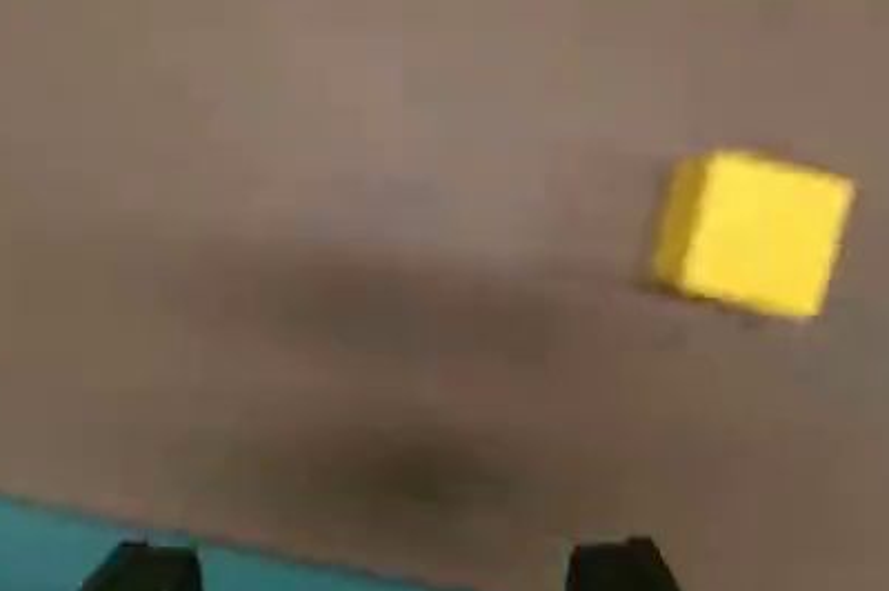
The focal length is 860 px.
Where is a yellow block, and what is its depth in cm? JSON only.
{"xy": [752, 225], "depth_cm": 29.3}
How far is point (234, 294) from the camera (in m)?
0.342
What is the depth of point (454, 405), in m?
0.348
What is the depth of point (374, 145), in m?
0.336
